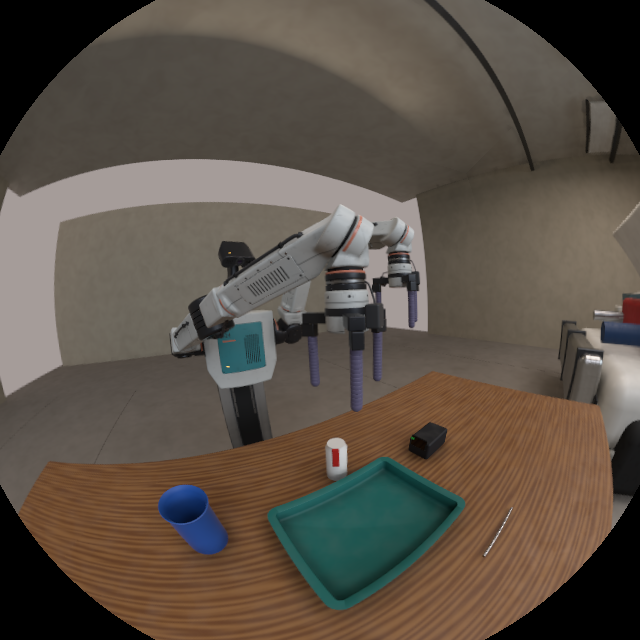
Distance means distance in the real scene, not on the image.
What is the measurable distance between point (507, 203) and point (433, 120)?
104.83 inches

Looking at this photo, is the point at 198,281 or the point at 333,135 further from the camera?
the point at 198,281

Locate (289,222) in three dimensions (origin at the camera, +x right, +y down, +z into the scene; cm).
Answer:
(-96.9, -309.7, 636.9)

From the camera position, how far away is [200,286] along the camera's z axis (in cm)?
517.6

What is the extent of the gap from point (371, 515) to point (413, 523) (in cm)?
7.8

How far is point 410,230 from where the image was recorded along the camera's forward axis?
0.517 m

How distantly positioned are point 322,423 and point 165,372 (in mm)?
4102

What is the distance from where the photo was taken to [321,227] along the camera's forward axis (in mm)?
292

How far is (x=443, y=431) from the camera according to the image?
0.420 meters

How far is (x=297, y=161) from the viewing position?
3.765 m

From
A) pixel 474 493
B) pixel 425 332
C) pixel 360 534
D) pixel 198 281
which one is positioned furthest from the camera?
pixel 425 332

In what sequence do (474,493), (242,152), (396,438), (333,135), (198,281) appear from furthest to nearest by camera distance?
(198,281), (242,152), (333,135), (396,438), (474,493)

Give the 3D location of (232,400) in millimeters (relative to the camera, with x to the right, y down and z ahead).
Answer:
(-446, 410, 991)

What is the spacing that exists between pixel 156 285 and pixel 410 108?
6.693 metres

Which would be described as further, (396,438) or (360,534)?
(396,438)

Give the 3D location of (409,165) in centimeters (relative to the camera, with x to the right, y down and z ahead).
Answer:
(205.5, -354.7, 379.7)

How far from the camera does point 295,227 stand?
648.9cm

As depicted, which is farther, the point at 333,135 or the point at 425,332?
the point at 425,332

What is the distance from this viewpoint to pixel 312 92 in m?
1.843

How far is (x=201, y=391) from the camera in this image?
2632 millimetres

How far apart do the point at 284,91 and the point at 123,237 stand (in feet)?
17.423

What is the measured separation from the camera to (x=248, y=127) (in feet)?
8.088

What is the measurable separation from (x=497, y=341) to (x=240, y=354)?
5513 mm
